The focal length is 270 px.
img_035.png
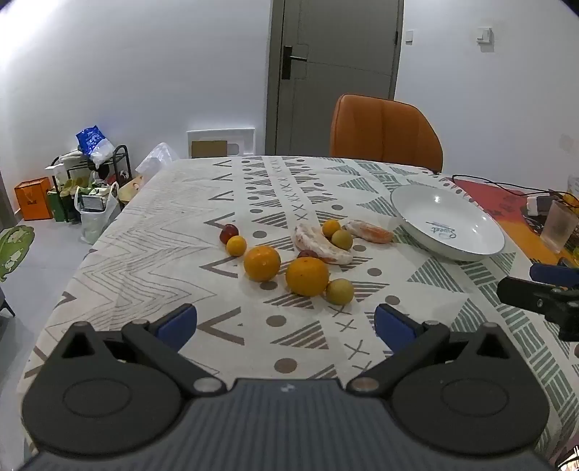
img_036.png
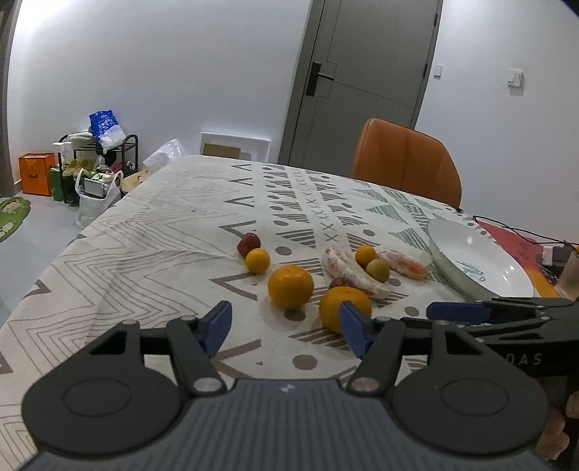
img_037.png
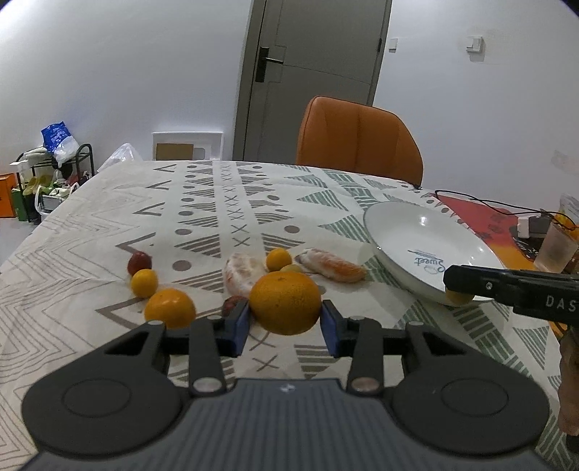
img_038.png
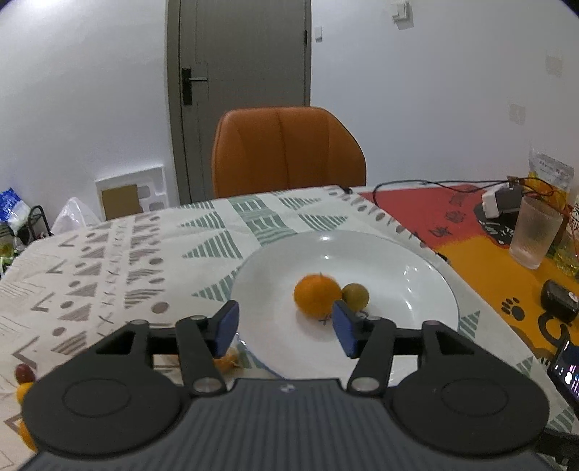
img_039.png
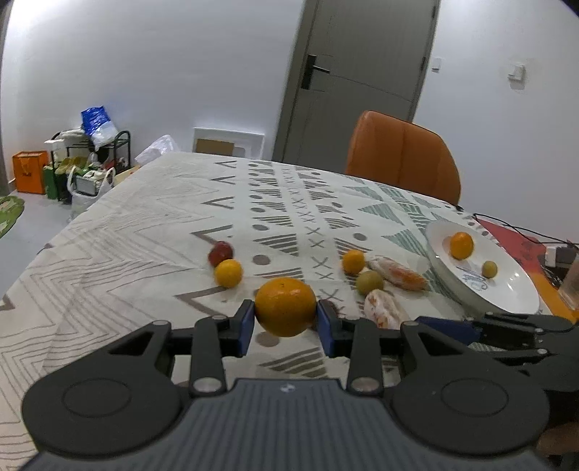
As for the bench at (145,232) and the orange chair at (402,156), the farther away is the orange chair.
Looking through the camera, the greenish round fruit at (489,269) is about 12 in away.
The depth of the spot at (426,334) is 3 in.
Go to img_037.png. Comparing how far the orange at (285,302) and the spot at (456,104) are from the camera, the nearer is the orange at (285,302).
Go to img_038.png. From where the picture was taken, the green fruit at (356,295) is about 9 in away.
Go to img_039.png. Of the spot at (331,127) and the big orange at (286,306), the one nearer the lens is the big orange at (286,306).
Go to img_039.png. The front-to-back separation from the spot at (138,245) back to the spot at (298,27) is 39 in.
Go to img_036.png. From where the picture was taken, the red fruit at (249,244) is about 10 in away.
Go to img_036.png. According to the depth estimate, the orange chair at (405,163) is 33 in from the camera.
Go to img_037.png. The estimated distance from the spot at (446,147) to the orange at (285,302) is 49 in.
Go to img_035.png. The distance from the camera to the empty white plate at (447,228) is 15 in.
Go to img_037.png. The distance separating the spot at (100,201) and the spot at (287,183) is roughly 12 in.
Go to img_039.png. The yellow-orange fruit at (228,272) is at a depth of 9 in.
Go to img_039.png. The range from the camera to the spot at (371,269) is 11 in.
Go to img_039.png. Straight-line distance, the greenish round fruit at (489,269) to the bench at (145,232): 18 in.
